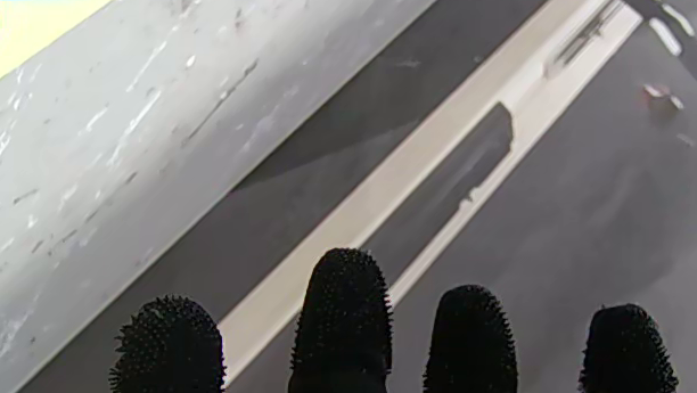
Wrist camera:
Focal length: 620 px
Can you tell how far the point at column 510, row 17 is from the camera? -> Around 0.711 m.
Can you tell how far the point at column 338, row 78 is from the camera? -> Around 0.605 m.
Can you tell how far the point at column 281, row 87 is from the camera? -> Around 0.500 m.
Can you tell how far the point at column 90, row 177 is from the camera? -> Around 0.356 m.
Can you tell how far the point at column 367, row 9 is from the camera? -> Around 0.538 m.
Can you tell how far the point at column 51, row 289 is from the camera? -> Around 0.414 m.
